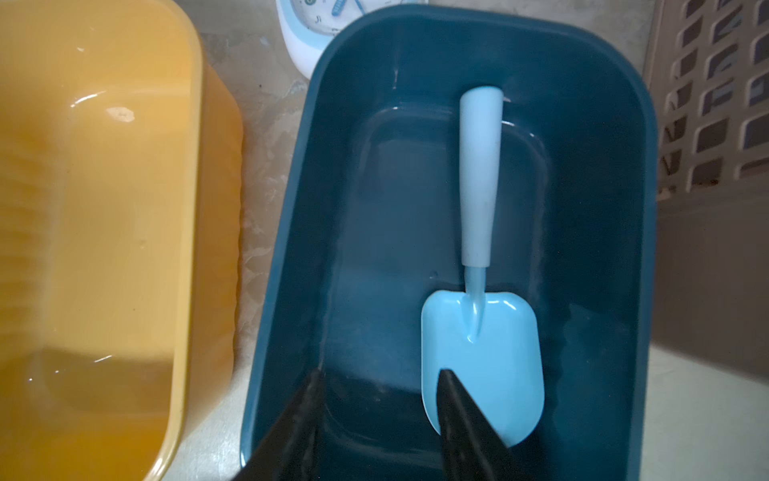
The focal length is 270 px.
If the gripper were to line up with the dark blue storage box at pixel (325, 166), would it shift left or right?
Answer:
left
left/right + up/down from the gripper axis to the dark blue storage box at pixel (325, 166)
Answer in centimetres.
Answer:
left by 3.3 cm and up by 5.3 cm
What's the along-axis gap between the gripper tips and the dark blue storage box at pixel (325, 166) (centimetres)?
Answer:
9.0 cm
